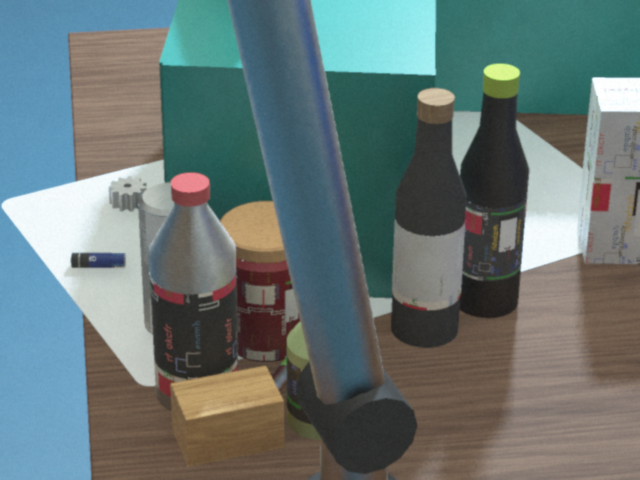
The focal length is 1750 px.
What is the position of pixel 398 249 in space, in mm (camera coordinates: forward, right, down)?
(1499, 67, 8)

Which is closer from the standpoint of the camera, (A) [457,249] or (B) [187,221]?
(B) [187,221]

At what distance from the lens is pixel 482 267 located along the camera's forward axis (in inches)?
60.83

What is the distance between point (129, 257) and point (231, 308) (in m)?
0.26

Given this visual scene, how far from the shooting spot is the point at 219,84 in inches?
58.77

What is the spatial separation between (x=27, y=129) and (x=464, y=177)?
85.50 inches

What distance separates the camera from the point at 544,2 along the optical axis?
72.06 inches

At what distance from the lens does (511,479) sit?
1.38 meters

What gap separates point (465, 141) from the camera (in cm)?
185.0

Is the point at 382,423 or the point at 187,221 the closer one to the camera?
the point at 382,423

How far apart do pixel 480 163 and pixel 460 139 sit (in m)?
0.36

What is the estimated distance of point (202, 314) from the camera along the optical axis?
1.40 meters

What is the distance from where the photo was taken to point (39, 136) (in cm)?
353.4

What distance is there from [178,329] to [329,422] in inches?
8.55

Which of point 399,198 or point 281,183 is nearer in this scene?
point 281,183

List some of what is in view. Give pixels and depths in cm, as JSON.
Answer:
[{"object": "gear", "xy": [126, 193], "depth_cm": 171.6}, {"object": "block", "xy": [227, 415], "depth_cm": 137.9}]

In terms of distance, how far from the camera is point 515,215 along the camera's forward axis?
1.52 m

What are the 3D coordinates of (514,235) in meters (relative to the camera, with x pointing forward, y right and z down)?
(1.534, 0.170, -0.004)
